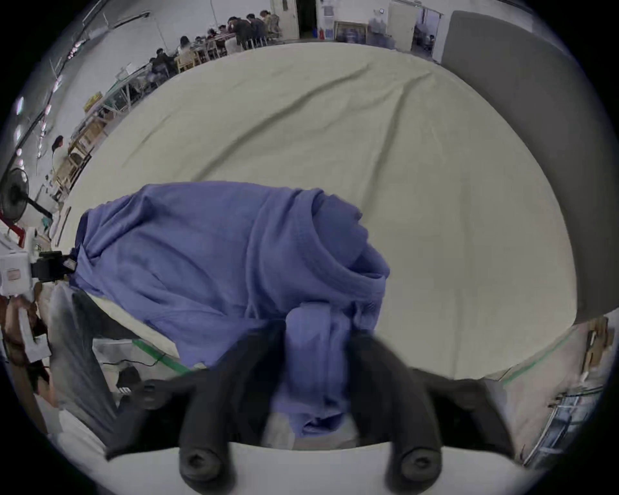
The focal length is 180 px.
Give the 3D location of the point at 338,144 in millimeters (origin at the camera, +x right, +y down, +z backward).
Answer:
(34, -123, -195)

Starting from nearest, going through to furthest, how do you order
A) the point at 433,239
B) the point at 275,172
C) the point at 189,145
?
the point at 433,239
the point at 275,172
the point at 189,145

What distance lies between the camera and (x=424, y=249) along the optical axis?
0.488 ft

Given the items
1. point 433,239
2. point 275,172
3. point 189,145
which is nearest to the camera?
point 433,239

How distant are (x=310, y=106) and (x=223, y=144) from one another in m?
0.146

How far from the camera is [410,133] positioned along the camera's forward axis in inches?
8.13

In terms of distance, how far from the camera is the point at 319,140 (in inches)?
7.83

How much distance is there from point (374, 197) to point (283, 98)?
0.255 m

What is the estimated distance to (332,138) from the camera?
0.199m

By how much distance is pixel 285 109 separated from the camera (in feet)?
0.768

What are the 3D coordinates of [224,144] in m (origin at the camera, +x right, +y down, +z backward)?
(-0.116, -0.142, -0.209)

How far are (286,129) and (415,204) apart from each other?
7.34 inches

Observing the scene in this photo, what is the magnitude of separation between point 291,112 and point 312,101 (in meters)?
0.052

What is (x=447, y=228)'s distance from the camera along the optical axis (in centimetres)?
15.2

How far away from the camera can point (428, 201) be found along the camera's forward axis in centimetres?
16.4

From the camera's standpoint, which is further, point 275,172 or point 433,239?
point 275,172

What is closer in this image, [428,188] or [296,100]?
[428,188]

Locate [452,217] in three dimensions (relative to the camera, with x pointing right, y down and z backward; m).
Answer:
(0.153, -0.032, -0.157)

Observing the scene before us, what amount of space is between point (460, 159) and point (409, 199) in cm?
15.0

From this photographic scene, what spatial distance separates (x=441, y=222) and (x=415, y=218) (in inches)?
1.27

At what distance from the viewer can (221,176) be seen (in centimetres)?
18.6

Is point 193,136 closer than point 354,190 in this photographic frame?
No

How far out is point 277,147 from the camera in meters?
0.198
